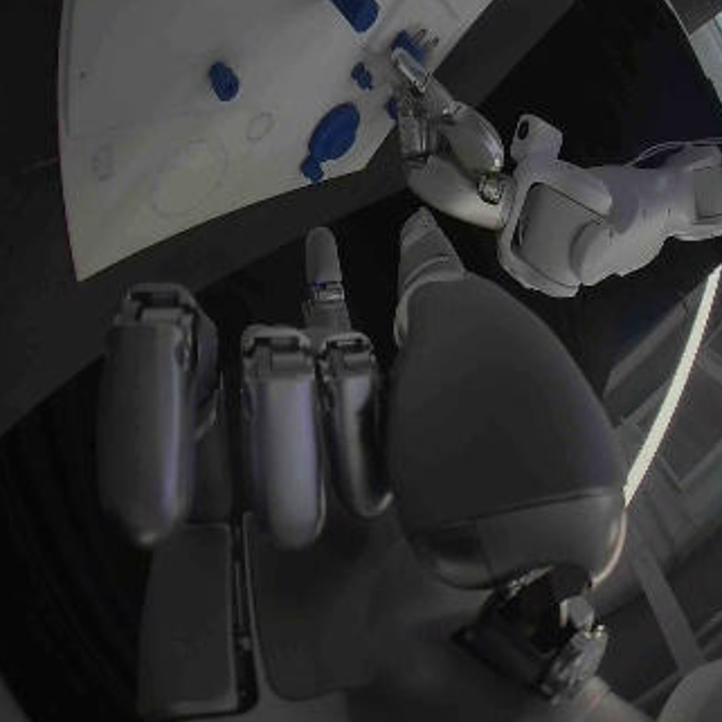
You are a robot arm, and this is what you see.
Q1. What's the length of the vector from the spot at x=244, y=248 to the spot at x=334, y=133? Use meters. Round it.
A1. 0.17

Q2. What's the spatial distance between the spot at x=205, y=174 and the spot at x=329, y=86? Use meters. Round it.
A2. 0.12

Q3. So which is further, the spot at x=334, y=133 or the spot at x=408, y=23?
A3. spot at x=334, y=133

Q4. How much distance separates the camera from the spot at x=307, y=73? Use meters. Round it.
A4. 0.17

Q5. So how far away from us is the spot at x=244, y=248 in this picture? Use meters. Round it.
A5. 0.36

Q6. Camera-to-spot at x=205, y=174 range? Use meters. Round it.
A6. 0.20

